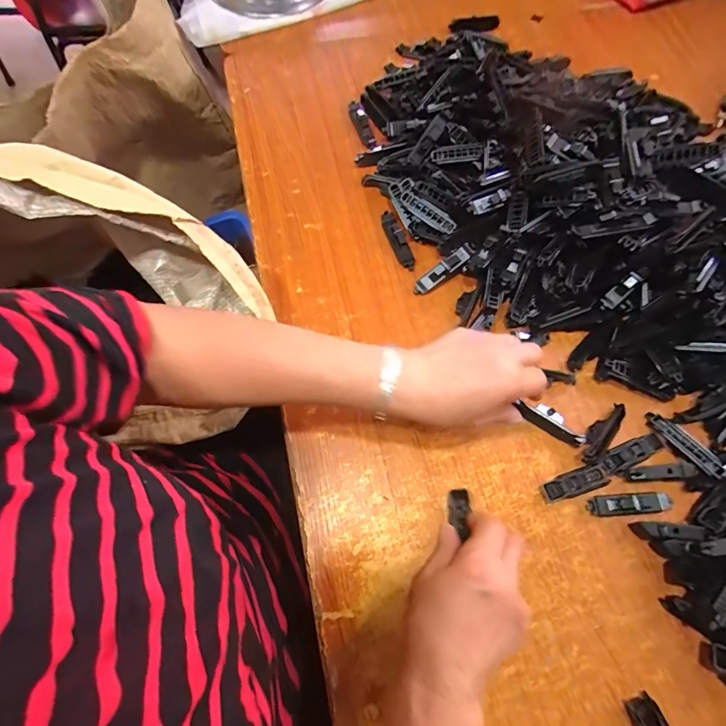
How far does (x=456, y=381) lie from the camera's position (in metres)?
0.324

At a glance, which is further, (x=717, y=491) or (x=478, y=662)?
(x=717, y=491)

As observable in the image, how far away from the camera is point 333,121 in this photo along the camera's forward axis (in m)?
0.572

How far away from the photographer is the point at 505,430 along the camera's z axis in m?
0.429

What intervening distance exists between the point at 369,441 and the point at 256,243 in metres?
0.270

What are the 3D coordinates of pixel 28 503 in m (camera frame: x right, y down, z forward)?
(-0.148, 0.062, 0.186)

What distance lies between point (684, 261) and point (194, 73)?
28.31 inches

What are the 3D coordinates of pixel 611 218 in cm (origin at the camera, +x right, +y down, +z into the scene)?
(25.0, -14.5, 42.3)

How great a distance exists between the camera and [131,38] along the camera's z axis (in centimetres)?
54.8

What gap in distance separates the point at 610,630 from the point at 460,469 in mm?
180

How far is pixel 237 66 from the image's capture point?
1.971 feet

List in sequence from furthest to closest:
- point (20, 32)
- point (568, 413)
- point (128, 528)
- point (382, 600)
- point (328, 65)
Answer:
point (20, 32) → point (328, 65) → point (568, 413) → point (382, 600) → point (128, 528)

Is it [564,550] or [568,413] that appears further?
[568,413]

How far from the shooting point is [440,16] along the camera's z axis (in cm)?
63.3

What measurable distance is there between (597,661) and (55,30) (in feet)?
5.050

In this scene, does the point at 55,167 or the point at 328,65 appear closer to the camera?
the point at 55,167

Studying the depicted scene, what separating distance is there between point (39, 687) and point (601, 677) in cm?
40.0

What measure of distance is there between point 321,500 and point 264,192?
1.248 ft

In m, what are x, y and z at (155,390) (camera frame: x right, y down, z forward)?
(-0.152, 0.020, 0.309)

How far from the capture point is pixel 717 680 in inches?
13.93

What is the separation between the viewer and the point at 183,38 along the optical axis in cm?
63.1

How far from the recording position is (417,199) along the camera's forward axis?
495 mm

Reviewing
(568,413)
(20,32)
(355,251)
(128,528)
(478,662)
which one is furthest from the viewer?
(20,32)
